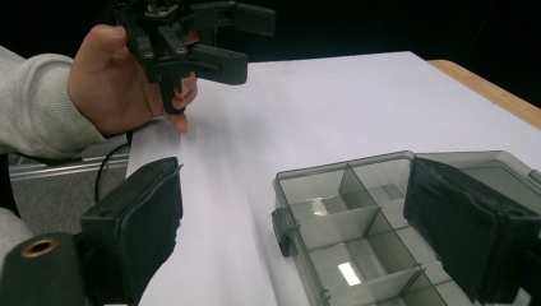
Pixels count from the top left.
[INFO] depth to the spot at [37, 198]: 99.9 cm
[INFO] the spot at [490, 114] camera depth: 38.3 cm
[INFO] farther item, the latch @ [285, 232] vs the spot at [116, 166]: The spot at [116, 166]
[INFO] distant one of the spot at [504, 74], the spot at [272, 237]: The spot at [504, 74]
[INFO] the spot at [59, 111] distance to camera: 26.2 cm
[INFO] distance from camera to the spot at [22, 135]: 27.3 cm
